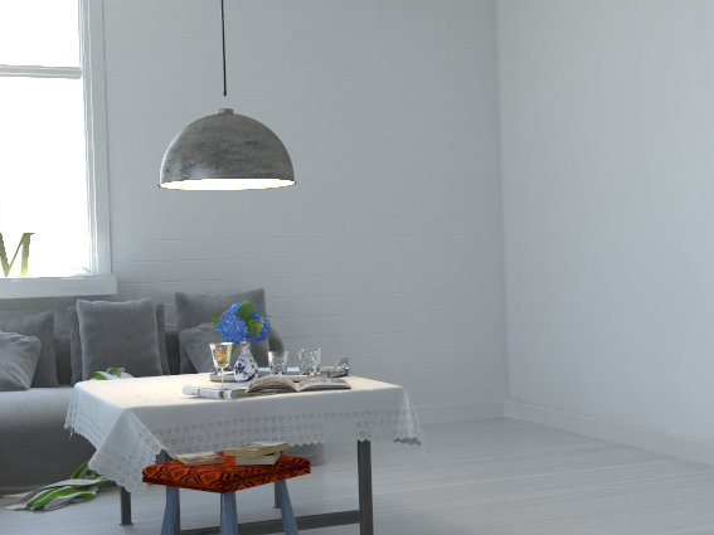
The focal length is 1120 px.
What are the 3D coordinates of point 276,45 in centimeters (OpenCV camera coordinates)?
(-59, -164, 828)

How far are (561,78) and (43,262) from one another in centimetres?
385

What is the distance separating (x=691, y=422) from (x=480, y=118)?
3.24 metres

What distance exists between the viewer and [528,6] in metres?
8.35

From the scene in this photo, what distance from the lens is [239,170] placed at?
4.64m

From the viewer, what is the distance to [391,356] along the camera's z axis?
855cm

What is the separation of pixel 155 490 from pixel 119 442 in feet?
7.38

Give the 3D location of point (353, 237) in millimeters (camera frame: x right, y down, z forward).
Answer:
(-27, -229, 8458)

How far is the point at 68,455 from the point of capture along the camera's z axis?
6.39 metres

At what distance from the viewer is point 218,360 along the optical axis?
452cm

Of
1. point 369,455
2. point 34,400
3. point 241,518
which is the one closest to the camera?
point 369,455

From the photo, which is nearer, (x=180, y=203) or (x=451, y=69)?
(x=180, y=203)

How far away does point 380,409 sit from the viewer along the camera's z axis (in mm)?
4463

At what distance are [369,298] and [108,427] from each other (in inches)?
168

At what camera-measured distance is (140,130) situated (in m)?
7.94

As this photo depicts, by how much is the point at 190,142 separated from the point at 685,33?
3.33 m

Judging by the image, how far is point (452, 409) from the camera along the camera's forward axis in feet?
28.5

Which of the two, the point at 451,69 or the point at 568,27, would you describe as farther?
the point at 451,69

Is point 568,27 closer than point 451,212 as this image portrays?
Yes

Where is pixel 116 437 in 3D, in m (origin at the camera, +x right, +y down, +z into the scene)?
(-0.89, 0.63, 4.15)

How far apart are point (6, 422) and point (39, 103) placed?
248 centimetres

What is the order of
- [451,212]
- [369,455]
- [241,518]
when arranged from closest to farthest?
[369,455], [241,518], [451,212]

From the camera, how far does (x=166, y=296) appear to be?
26.2 ft
